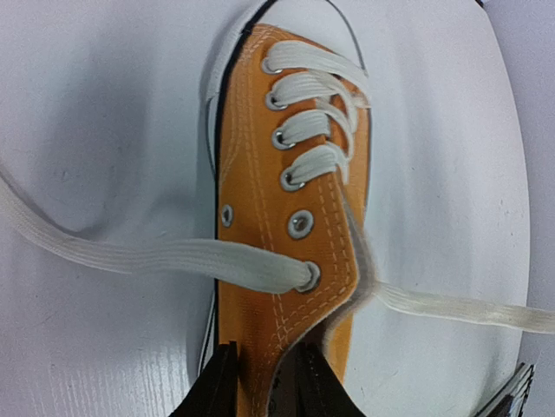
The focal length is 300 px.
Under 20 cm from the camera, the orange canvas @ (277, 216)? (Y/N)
Y

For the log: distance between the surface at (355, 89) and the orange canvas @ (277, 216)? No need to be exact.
7 cm

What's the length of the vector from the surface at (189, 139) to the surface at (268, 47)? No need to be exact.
6 cm

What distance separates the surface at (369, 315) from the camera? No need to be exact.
18 cm

